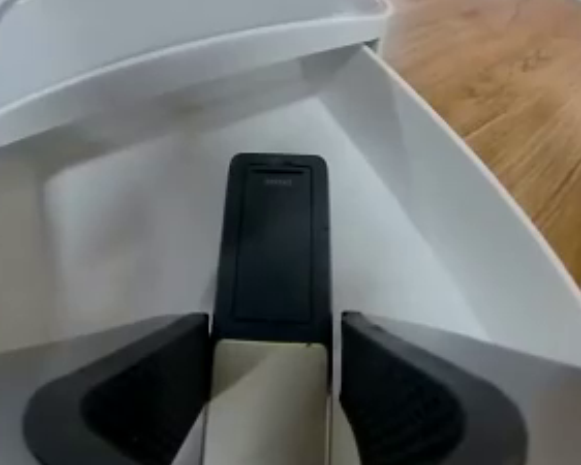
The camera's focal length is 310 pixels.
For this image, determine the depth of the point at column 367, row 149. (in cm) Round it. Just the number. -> 18
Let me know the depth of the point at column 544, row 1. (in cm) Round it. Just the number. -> 31
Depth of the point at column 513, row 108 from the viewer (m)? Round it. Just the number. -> 0.20
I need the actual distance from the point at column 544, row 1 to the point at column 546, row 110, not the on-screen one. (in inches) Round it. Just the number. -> 12
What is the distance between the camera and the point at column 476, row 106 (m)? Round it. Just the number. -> 0.20
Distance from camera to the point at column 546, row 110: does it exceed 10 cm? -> Yep
